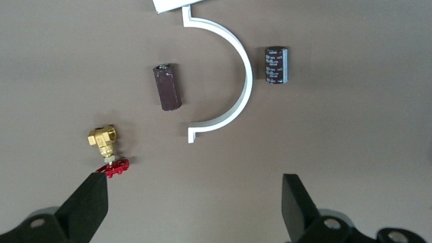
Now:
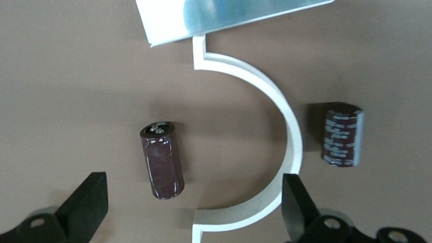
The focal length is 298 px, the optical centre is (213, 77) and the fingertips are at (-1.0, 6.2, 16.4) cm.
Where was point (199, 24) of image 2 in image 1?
out of view
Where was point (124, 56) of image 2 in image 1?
[141, 22]
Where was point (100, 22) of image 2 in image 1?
[125, 1]
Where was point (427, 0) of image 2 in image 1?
out of view
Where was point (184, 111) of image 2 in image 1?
[179, 56]
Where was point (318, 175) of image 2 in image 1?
[263, 93]
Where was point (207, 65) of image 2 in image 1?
[191, 24]
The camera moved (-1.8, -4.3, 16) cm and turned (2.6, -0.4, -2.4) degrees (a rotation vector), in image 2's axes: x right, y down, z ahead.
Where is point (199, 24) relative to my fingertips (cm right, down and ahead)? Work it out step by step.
Match in image 1: out of view, so can't triangulate
Estimated depth ≈ 20.4 cm
Right of the camera = (x - centre x) * depth / focal length = (199 - 213) * 20.4 / 298 = -1.0 cm
Down from the camera = (y - centre y) * depth / focal length = (24 - 77) * 20.4 / 298 = -3.6 cm
Offset = (right, down, depth) - fingertips = (-1.0, -3.6, 20.4) - (-1.0, 6.2, 16.4) = (0.0, -9.8, 4.0) cm
Would closing now pinch that exact spot? no
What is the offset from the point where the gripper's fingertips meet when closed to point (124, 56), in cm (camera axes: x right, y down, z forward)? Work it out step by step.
Match in image 1: (141, 22)
Lens distortion: small
Corrected for the turn = (141, 22) rotated by (-2.6, 0.4, 2.4) degrees = (146, 33)
Disparity in y = 33 - 56 = -23 px
Pixels from centre = 33 - 77 = -44 px
Depth = (focal length * move down - pixels from centre * move ahead) / disparity = (298 * (-4.3) - (-44) * 16) / (-23) = (-1281.4 - (-704)) / (-23) = -577.4 / (-23) = 25.1 cm
Right of the camera = (x - centre x) * depth / focal length = (124 - 213) * 25.1 / 298 = -7.5 cm
Down from the camera = (y - centre y) * depth / focal length = (56 - 77) * 25.1 / 298 = -1.8 cm
Offset = (right, down, depth) - fingertips = (-7.5, -1.8, 25.1) - (-1.0, 6.2, 16.4) = (-6.5, -8.0, 8.7) cm
Would closing now pinch that exact spot? no
